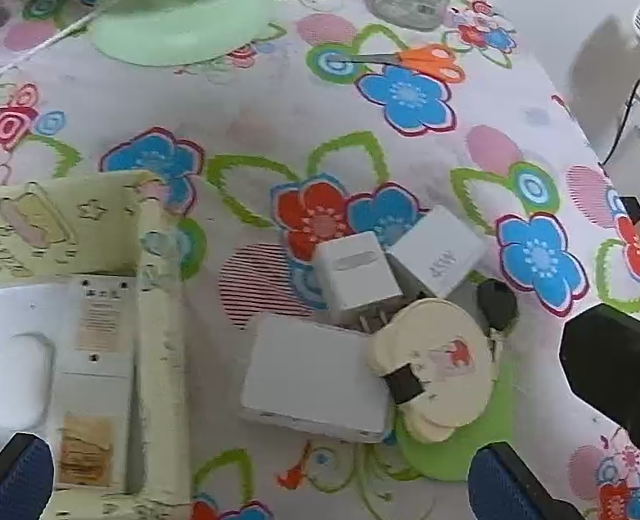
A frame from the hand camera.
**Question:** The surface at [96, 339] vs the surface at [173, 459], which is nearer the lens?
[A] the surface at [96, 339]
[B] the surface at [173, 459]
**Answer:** B

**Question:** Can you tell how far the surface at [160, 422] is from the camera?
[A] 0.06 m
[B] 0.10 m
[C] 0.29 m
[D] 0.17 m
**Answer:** D

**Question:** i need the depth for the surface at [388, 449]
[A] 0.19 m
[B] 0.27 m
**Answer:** B

